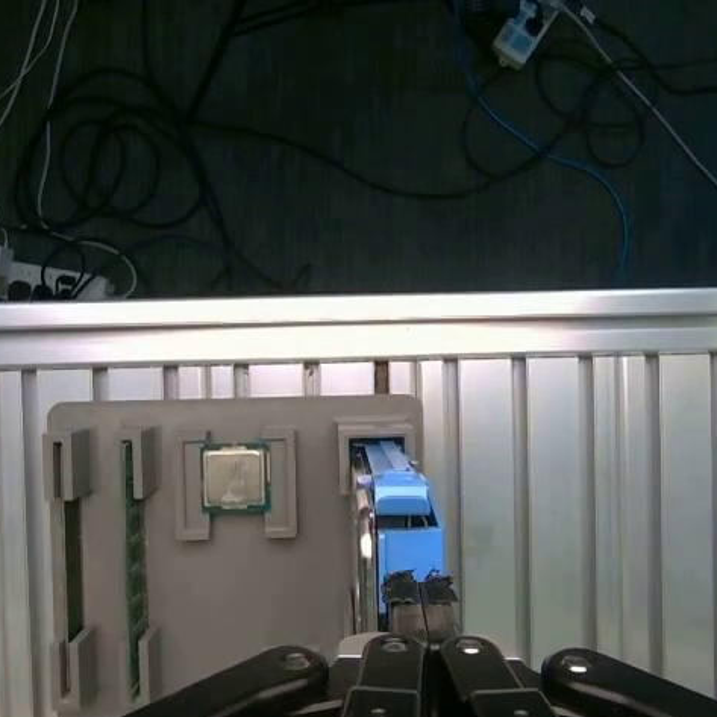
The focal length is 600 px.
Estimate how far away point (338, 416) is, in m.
0.33
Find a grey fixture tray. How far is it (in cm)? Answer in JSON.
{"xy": [309, 622], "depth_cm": 33.4}
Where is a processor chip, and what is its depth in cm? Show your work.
Position in the image: (234, 478)
Edges: (234, 445), (236, 510)
Apparent span = √((236 − 234)² + (510 − 445)²) = 65 px
Actual span ≈ 3.5 cm
Depth = focal length × actual span / apparent span = 600 × 3.5 / 65 = 32.3 cm
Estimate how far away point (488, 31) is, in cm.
114.5
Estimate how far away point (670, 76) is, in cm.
117.9
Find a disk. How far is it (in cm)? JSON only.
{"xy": [399, 508], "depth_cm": 18.2}
